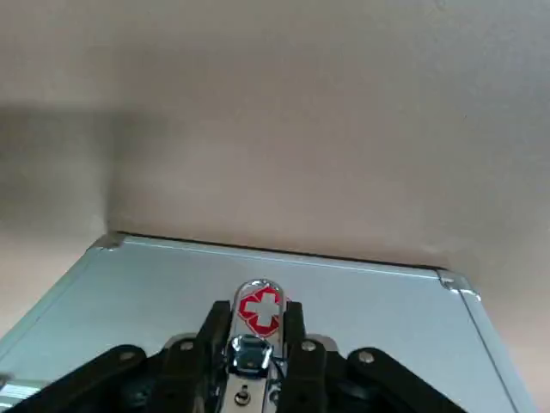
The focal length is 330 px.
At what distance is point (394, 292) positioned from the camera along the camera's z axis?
193 mm

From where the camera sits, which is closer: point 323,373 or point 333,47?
point 323,373

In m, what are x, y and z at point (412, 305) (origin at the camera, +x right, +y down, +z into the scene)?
(0.075, 0.052, 0.185)

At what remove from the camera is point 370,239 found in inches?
8.34

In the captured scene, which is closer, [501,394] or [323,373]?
[323,373]

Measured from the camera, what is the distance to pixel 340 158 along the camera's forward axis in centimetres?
18.6

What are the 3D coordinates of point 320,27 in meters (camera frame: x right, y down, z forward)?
(0.021, -0.085, 0.153)

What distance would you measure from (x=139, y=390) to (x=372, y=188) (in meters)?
0.152

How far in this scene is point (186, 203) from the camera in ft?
0.704

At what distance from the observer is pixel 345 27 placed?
0.152 metres

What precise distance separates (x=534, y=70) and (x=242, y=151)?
14.7 cm

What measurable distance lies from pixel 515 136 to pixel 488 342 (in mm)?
105

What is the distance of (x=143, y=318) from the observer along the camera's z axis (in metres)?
0.169

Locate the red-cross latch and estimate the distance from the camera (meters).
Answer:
[259,310], 0.165 meters

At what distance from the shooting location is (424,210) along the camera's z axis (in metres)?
0.196

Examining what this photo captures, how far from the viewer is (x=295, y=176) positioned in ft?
0.641

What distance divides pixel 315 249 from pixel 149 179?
116mm

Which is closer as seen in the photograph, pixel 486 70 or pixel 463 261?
pixel 486 70
